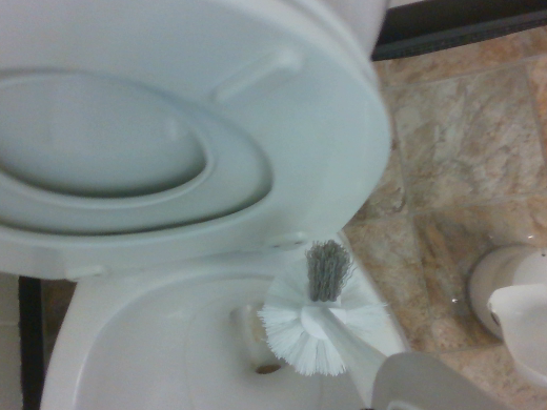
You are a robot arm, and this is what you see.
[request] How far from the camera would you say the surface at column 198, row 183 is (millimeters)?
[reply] Roughly 446 mm
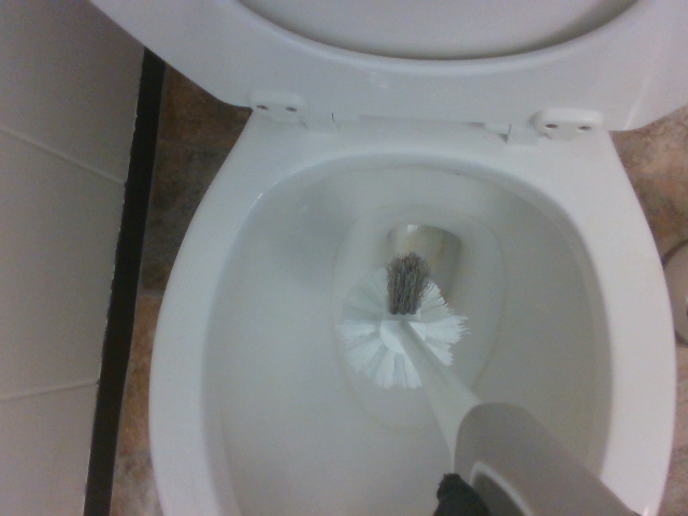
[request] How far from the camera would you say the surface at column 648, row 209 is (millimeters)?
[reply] Roughly 791 mm
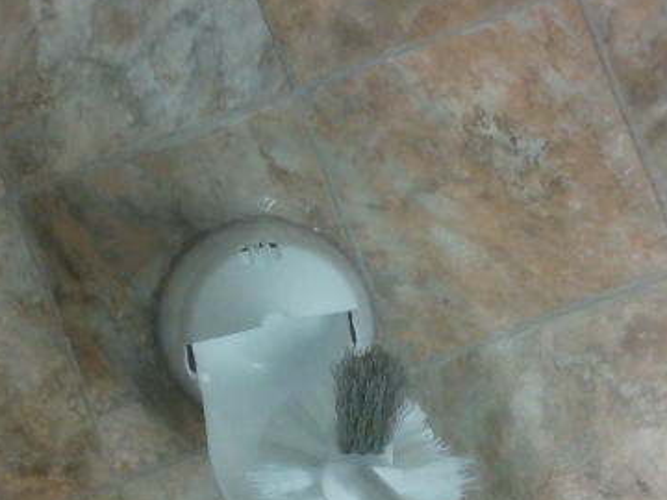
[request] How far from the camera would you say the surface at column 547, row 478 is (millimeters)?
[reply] Roughly 730 mm
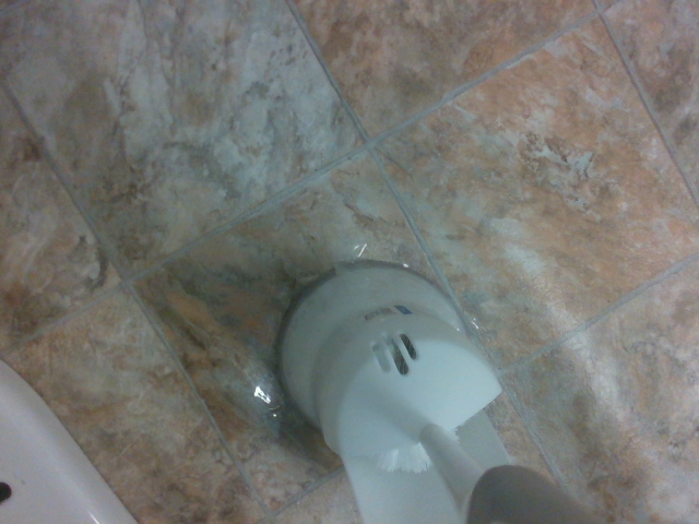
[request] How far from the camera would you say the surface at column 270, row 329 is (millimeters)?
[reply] Roughly 481 mm
